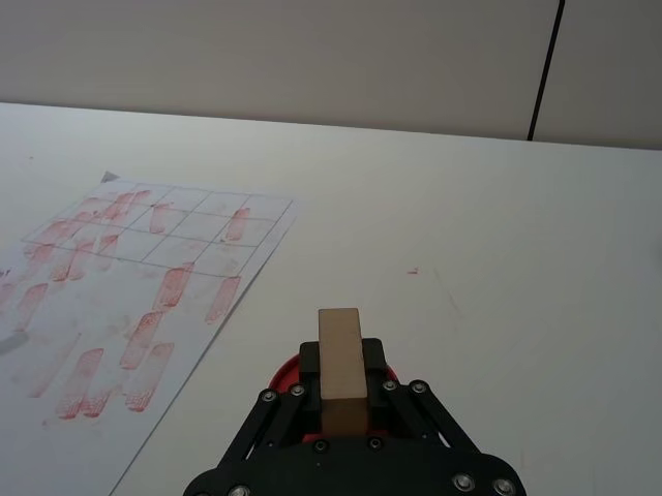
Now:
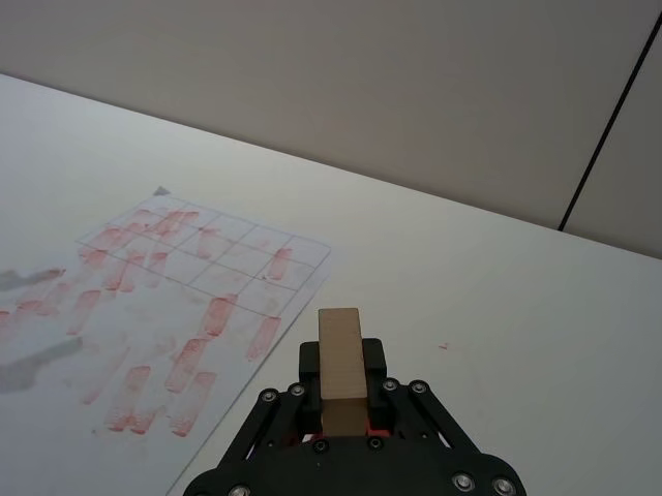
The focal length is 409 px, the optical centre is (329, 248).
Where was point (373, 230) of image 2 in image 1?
[335, 175]
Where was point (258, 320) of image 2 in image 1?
[217, 283]
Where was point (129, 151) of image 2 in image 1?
[75, 146]
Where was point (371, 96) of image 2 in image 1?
[311, 36]
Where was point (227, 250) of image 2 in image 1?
[181, 221]
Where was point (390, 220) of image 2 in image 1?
[352, 162]
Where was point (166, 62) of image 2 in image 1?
[97, 47]
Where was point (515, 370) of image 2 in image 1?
[499, 285]
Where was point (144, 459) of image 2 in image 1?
[98, 441]
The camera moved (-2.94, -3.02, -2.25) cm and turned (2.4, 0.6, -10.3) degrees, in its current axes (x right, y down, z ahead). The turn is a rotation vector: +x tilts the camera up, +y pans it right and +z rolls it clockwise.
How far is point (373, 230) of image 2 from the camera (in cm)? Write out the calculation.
In image 1: (335, 175)
Lens distortion: small
Corrected for the turn = (335, 175) rotated by (-2.4, -0.6, 10.3) degrees = (342, 194)
Parallax in y = 194 - 230 = -36 px
Pixels from centre = 194 - 248 = -54 px
Depth = (focal length * move down - pixels from centre * move ahead) / parallax = (409 * (-3.02) - (-54) * (-2.25)) / (-36) = (-1235.18 - 121.5) / (-36) = -1356.68 / (-36) = 37.7 cm
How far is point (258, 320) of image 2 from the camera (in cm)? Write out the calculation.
In image 1: (217, 283)
Lens distortion: small
Corrected for the turn = (217, 283) rotated by (-2.4, -0.6, 10.3) degrees = (206, 279)
Parallax in x = 206 - 258 = -52 px
Pixels from centre = 206 - 329 = -123 px
Depth = (focal length * move right - pixels from centre * move ahead) / parallax = (409 * (-2.94) - (-123) * (-2.25)) / (-52) = (-1202.46 - 276.75) / (-52) = -1479.21 / (-52) = 28.4 cm
